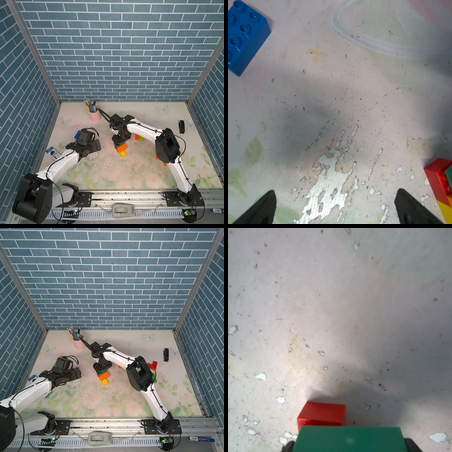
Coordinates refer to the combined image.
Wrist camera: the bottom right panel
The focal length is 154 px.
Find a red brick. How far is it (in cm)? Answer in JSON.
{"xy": [321, 415], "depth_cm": 11.1}
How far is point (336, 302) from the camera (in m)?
0.101
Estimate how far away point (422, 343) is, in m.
0.103
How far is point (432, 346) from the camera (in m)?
0.103
